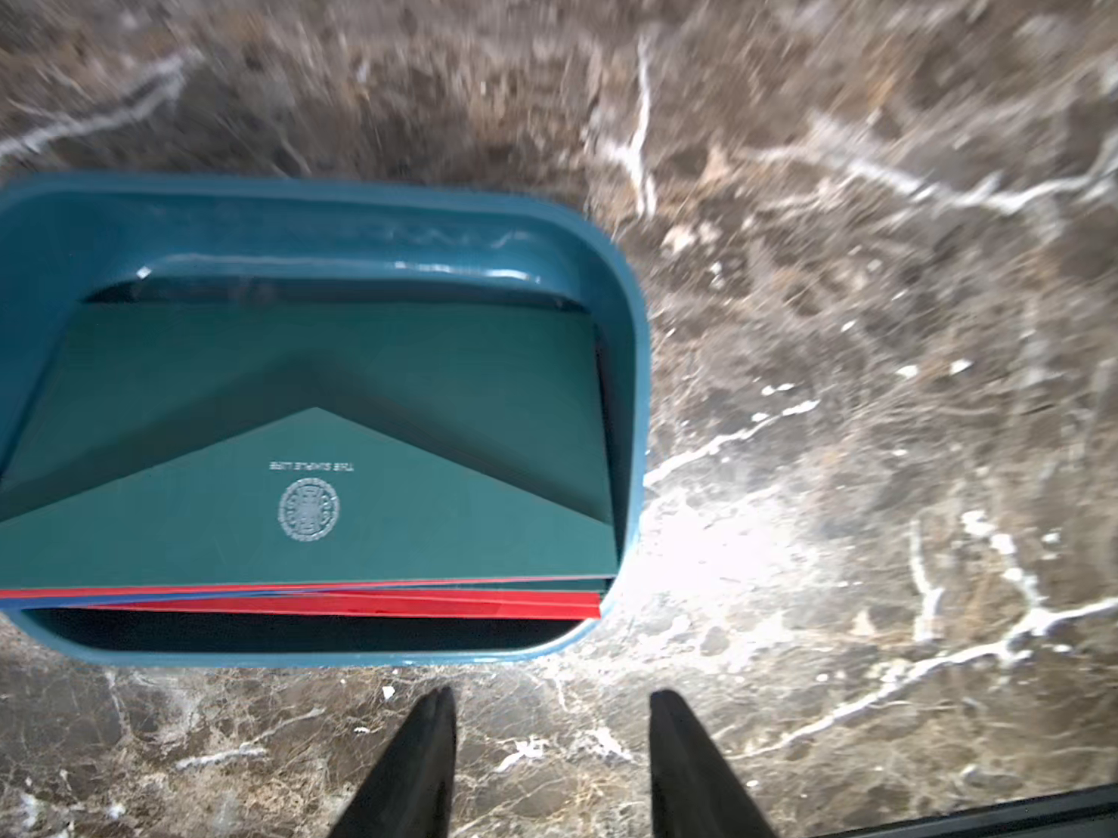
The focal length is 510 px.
The teal storage box at x=66, y=238, as compared with the dark green envelope, is found further to the left in the image.
Vertical direction in the photo, the dark green envelope to the teal storage box at x=66, y=238: up.
